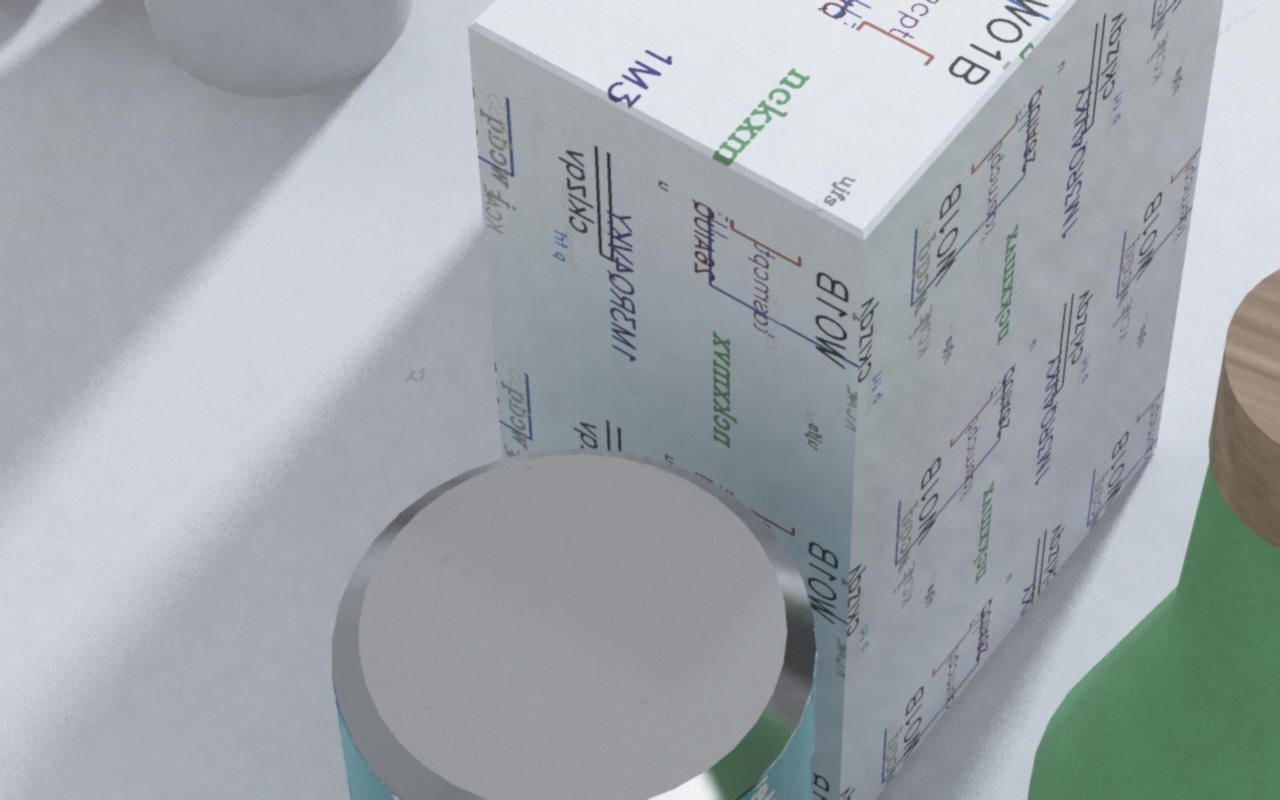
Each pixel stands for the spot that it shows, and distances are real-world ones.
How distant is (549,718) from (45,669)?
0.580 ft

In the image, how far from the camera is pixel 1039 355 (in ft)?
1.97

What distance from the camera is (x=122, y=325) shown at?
2.320 feet

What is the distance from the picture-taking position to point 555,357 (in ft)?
1.91

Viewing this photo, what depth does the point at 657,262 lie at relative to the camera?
0.55 m

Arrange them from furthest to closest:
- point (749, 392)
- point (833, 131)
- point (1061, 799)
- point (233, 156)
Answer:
point (233, 156)
point (749, 392)
point (833, 131)
point (1061, 799)

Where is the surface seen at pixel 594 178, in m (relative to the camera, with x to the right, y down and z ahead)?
(-0.006, -0.031, 0.541)

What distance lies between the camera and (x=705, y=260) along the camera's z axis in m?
0.54

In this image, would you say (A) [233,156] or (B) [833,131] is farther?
(A) [233,156]

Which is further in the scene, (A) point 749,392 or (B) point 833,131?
(A) point 749,392

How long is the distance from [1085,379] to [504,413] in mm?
97

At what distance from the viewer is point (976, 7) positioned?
21.00 inches

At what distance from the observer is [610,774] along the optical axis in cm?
50.5

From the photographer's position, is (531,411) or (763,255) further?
(531,411)

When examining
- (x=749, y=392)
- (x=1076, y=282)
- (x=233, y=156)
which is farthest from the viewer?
(x=233, y=156)

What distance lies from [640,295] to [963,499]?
76 millimetres

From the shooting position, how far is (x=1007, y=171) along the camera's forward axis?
0.55 m

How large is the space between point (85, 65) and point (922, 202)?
27.0 centimetres

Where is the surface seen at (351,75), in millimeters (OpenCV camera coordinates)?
(-56, -63, 742)

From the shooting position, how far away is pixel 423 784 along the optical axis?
0.51m

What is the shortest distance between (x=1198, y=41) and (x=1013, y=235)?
54mm

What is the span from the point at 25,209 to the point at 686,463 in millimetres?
195

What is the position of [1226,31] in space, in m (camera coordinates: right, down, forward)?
(0.114, -0.072, 0.746)
